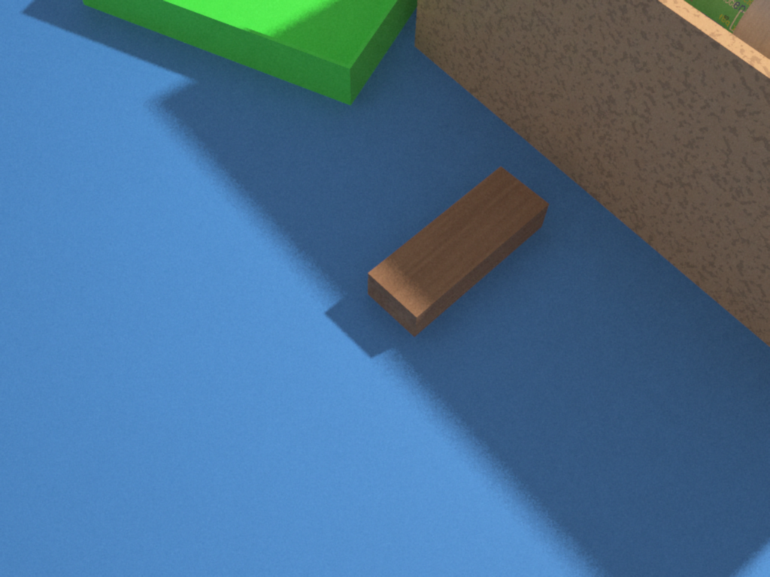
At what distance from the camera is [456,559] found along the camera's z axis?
32.5 cm

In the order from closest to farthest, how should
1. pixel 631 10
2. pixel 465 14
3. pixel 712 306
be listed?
pixel 631 10 → pixel 712 306 → pixel 465 14

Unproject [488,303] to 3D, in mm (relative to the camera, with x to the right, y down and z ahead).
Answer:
(48, 7, 384)

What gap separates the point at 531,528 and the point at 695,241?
0.15 meters

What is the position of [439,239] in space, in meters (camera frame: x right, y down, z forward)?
(0.025, -0.023, 0.378)

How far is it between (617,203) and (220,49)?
22.9cm

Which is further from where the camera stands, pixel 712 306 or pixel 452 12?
pixel 452 12

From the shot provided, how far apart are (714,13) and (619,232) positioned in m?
0.14

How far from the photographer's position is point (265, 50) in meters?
0.44

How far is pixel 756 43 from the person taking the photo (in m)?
0.43

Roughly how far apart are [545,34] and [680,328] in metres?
0.15

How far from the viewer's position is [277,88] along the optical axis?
0.45m

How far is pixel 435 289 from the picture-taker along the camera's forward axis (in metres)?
0.36

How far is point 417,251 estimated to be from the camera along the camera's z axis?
0.37 meters

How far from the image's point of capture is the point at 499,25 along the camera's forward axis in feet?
1.30

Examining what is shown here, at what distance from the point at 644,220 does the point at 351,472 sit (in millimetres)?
183

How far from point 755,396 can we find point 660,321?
5.1 centimetres

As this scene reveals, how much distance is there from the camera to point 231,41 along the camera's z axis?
1.457 feet

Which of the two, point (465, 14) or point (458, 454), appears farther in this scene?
point (465, 14)

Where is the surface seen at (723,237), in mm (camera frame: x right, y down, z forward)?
(147, -22, 358)

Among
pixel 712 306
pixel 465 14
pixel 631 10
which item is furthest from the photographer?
pixel 465 14

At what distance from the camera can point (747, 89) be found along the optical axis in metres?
0.30
